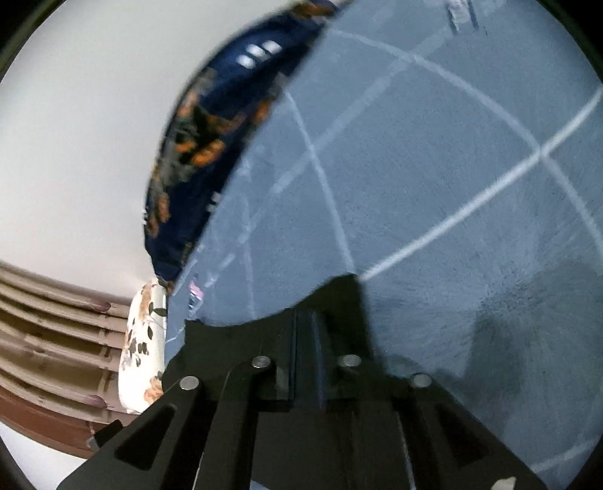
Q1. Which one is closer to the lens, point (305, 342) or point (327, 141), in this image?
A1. point (305, 342)

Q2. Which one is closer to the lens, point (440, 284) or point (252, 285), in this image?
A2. point (440, 284)

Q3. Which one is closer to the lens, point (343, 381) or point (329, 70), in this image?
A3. point (343, 381)

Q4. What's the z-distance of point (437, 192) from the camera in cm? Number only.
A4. 9.7

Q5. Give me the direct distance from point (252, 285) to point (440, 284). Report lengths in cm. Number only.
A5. 18.1

